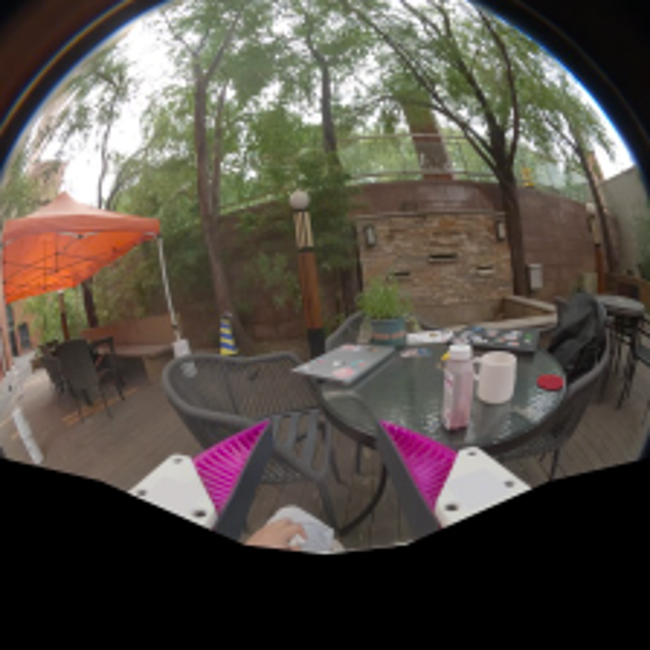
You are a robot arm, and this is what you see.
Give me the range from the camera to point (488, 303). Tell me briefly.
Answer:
Depth: 11.1 ft.
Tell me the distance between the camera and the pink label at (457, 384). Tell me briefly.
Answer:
About 1.3 ft.
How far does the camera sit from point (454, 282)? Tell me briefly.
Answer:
It's about 11.4 ft away.
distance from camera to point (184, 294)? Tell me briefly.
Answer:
Approximately 10.9 ft.
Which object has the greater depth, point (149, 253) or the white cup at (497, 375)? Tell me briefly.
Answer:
Point (149, 253) is the more distant one.
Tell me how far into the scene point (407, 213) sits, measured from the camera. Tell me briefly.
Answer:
11.3 ft, roughly.
